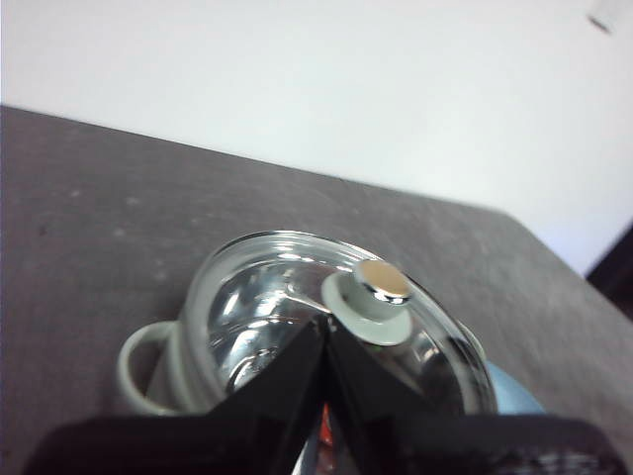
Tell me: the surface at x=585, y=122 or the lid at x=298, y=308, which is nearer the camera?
The lid at x=298, y=308 is closer to the camera.
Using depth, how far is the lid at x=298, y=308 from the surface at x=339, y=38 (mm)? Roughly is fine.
Estimated: 529 mm.
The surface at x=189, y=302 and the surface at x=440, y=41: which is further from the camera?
That would be the surface at x=440, y=41.
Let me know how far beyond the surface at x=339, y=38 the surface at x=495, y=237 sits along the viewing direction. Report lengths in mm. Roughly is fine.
261 mm, approximately.
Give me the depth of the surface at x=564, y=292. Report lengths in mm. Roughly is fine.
Maybe 916 mm.
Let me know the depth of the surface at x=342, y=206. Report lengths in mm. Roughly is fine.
Estimated at 834 mm.
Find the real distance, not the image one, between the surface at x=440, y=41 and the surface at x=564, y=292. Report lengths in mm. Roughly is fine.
The distance is about 552 mm.
